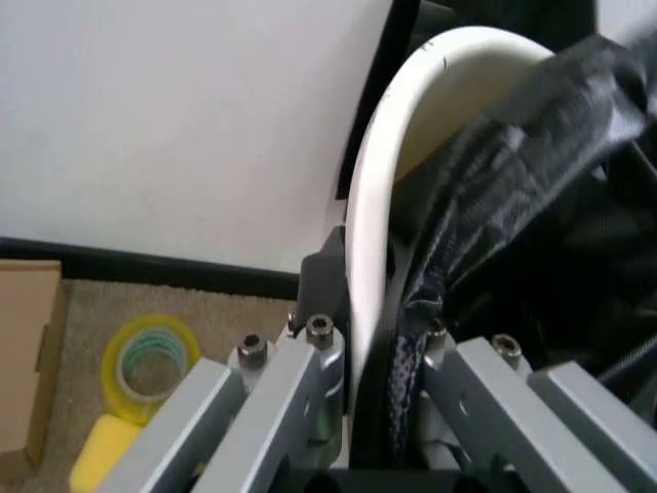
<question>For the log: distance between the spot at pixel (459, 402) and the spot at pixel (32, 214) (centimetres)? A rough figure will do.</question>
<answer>~55 cm.</answer>
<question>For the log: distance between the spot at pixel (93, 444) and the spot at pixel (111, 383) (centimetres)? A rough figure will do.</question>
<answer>~5 cm.</answer>
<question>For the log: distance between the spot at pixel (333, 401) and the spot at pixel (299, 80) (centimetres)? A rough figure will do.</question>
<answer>~38 cm.</answer>
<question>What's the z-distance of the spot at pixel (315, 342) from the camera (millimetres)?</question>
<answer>~89 mm.</answer>
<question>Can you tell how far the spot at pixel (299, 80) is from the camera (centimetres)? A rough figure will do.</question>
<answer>~42 cm.</answer>
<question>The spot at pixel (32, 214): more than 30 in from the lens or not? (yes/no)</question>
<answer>No.</answer>
